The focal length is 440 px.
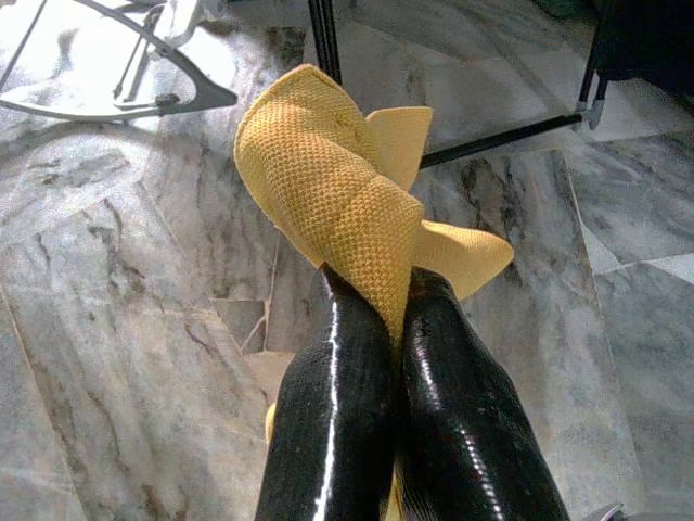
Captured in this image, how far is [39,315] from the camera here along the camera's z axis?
746 millimetres

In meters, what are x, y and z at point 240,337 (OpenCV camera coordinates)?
(-0.189, 0.129, 0.739)

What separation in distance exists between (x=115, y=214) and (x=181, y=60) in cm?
31.8

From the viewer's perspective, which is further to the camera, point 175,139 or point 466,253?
point 175,139

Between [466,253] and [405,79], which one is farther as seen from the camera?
[405,79]

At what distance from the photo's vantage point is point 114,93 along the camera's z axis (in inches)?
38.43

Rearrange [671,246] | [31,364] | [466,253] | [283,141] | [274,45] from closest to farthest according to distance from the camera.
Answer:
1. [283,141]
2. [466,253]
3. [31,364]
4. [671,246]
5. [274,45]

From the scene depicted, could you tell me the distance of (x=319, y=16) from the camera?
627mm

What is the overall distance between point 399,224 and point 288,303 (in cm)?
71.3

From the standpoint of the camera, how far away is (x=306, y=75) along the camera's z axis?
0.103 meters

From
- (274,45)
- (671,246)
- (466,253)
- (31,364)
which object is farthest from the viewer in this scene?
(274,45)

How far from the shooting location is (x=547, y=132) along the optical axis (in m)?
0.970

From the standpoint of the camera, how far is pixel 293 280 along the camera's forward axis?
792 millimetres

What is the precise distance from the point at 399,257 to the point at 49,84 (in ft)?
4.002

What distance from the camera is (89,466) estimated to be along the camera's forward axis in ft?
2.120

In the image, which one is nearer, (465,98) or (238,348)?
(238,348)

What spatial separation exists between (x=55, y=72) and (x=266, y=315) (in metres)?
0.796

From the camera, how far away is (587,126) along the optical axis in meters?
0.986

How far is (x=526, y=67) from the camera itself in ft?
3.495

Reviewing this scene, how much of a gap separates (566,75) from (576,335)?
2.193ft

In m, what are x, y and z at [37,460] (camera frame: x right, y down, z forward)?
(-0.469, 0.297, 0.648)

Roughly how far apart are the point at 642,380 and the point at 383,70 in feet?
2.730

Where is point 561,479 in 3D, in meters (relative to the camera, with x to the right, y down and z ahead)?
(0.319, 0.333, 0.664)
